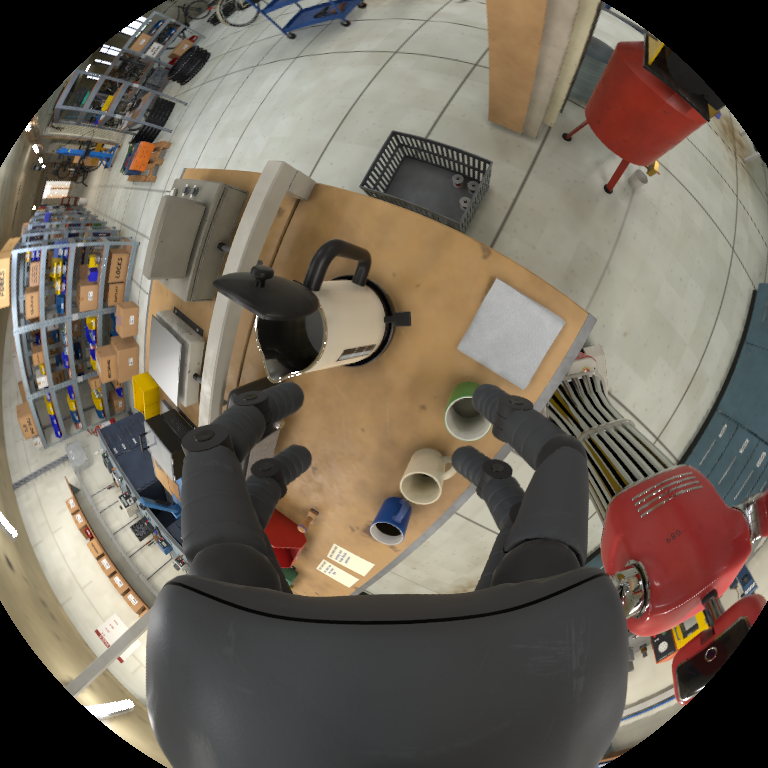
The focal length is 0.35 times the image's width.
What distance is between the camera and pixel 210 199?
0.431 meters

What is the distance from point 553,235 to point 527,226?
0.146 m

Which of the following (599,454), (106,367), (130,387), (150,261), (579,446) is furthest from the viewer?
(130,387)

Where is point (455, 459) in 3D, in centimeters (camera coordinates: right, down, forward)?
(3.8, 4.0, 13.5)

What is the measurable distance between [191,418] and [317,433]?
1.921 ft

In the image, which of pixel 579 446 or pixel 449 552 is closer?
pixel 579 446

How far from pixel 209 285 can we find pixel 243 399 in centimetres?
69.0

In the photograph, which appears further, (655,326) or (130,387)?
(130,387)

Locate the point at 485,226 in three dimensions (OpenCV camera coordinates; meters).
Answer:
(0.514, -0.798, 1.116)

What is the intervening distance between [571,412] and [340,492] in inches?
35.15

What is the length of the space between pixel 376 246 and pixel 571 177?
1.390 metres

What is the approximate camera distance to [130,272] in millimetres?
2084

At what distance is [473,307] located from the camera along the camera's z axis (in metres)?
0.443

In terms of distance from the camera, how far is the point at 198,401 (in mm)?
759

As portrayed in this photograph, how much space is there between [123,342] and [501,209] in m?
4.184

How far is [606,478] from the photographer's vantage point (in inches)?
20.04

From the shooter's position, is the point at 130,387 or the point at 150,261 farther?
the point at 130,387

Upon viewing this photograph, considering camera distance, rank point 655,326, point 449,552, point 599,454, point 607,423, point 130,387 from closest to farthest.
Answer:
1. point 599,454
2. point 607,423
3. point 655,326
4. point 449,552
5. point 130,387

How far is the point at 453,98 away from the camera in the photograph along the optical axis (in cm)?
88.2

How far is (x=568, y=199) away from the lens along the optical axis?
91.8 centimetres

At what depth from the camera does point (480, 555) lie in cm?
166.5

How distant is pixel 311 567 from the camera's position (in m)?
0.835

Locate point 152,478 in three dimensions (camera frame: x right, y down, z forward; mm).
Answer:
(-2542, 1038, 2002)
